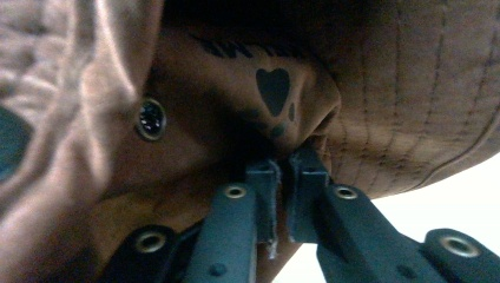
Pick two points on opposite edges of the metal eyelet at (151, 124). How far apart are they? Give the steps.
True size ≈ 1.1 cm
Endpoints: (148, 140), (156, 102)
Size in pixels = √((156 − 148)² + (140 − 102)²) = 39 px
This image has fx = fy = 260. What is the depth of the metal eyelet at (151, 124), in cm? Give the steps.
Depth = focal length × true size ÷ size in pixels = 260 × 1.1 ÷ 39 = 7.3 cm
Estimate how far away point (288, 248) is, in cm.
9.7
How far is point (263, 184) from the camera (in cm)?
8.2
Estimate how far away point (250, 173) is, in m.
0.082
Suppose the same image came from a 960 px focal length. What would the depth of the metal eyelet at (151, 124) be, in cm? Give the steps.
Depth = focal length × true size ÷ size in pixels = 960 × 1.1 ÷ 39 = 27.1 cm
